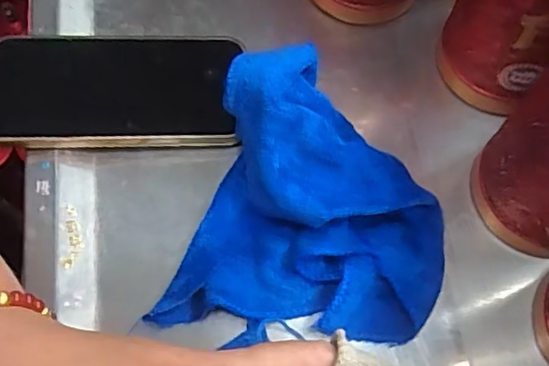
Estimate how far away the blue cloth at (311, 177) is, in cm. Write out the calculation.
Opposite edges: (261, 51), (261, 343)
Physical size ≈ 15.6 cm
Size in pixels = 343 - 51 = 292 px
Focal length ≈ 550 px
Distance from the camera = focal length × physical size / size in pixels = 550 × 15.6 / 292 = 29.4 cm
